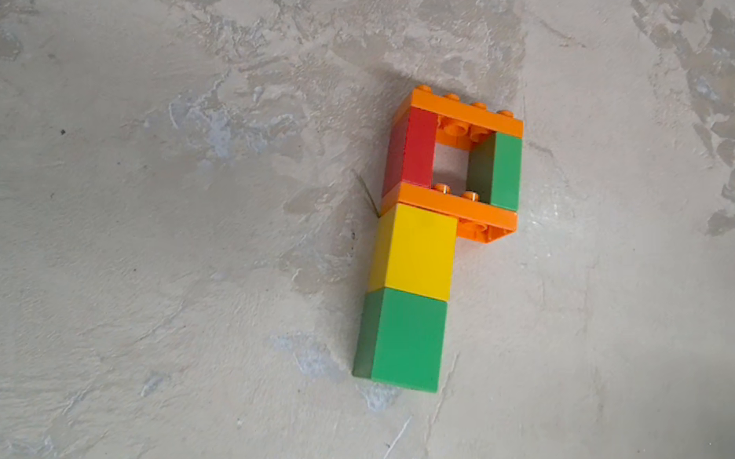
Point <561, 338> is at a depth of 0.292 m.
From the look of it, point <4, 102> is 0.245 m from the camera.
Going straight from point <239, 229> to point <579, 132> covers 0.213 m.
Of point <579, 132> and point <184, 299>, the one nearer the lens is point <184, 299>.
Of point <82, 438> and point <239, 229>, the one sitting further away is point <239, 229>.
From the look of it, point <5, 66> is 0.248 m from the camera.
The distance separating point <4, 102> and point <561, 338> is roughly 0.302 m.
